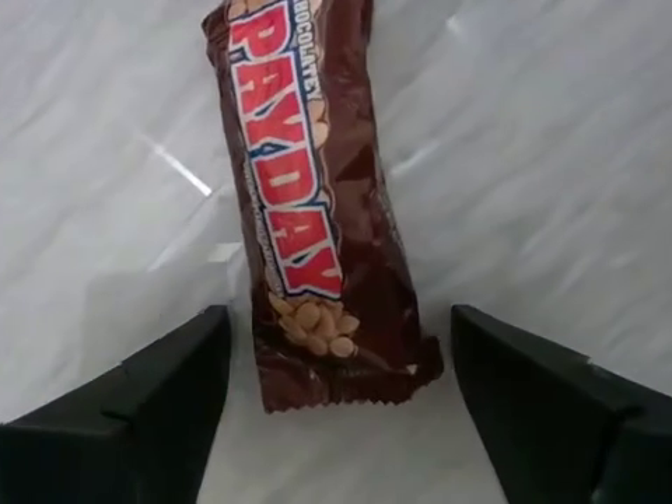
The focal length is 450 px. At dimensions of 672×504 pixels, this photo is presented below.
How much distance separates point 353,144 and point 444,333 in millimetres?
51

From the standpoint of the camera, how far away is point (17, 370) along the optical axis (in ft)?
0.305

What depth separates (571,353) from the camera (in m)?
0.081

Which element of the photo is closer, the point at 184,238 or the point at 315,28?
the point at 315,28

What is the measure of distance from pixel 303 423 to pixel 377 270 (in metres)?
0.045

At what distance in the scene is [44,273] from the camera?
3.63 inches

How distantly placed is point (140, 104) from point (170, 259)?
3.3 cm

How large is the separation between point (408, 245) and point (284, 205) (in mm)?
36

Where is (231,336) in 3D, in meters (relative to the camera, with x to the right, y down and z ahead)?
(-0.023, 0.019, 0.098)

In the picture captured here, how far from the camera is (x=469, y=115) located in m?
0.100

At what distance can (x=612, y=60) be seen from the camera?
0.337 ft

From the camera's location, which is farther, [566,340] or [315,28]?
[566,340]

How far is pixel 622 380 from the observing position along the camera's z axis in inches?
2.90

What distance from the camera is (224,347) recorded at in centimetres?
9.7

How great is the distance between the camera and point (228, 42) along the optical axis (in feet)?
0.242

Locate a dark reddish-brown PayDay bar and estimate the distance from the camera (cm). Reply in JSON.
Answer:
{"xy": [315, 210], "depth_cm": 7.4}

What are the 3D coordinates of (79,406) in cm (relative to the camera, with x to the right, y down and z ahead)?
(-3.5, 2.1, 5.8)
